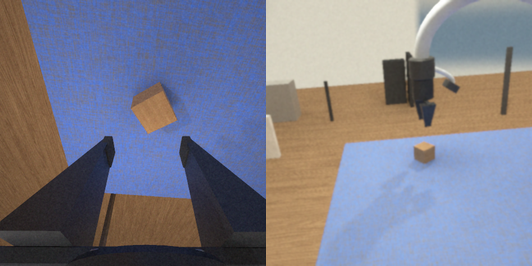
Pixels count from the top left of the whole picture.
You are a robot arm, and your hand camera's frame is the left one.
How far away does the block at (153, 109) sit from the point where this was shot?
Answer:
about 17.8 centimetres
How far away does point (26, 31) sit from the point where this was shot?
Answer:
about 87.9 centimetres
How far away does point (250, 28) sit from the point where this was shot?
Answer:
about 15.5 centimetres
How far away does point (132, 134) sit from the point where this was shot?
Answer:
about 26.2 centimetres
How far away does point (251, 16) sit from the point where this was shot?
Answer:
about 15.0 centimetres
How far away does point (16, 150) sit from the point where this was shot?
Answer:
about 145.5 centimetres
